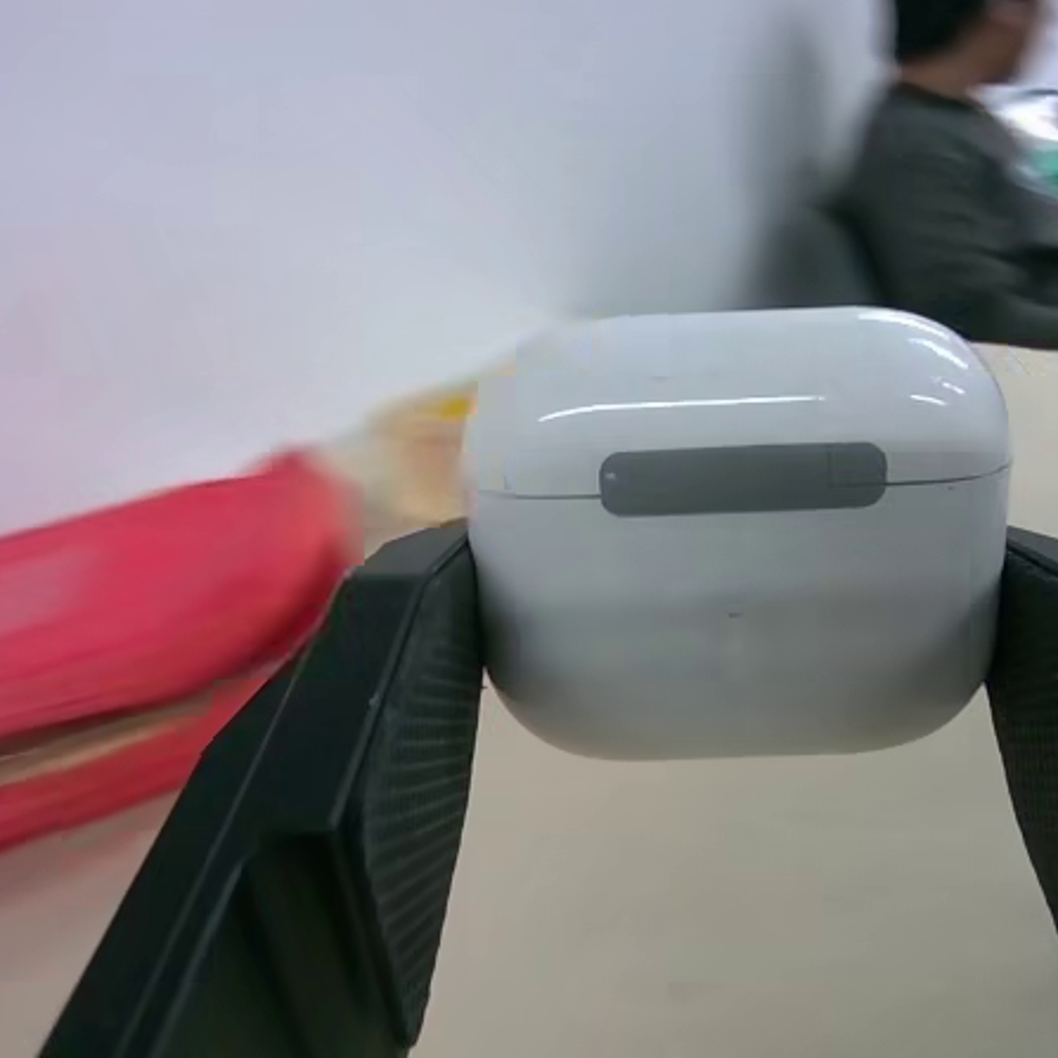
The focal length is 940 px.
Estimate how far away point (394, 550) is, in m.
0.09
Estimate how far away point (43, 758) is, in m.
0.36
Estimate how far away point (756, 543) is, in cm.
8.3
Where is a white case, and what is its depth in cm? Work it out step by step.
Location: (739, 512)
Endpoints: (471, 544), (1004, 524)
Span in the image = sqrt((1004 - 471)^2 + (544 - 524)^2) = 533 px
True span: about 4.9 cm
Depth = focal length * true span / span in the image = 940 * 4.9 / 533 = 8.6 cm
